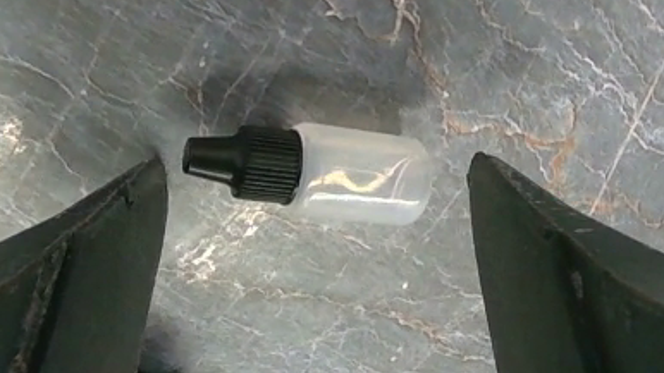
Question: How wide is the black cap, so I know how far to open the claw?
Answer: 1.5 cm.

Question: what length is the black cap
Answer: 2.4 cm.

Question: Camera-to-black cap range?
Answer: 13.7 cm.

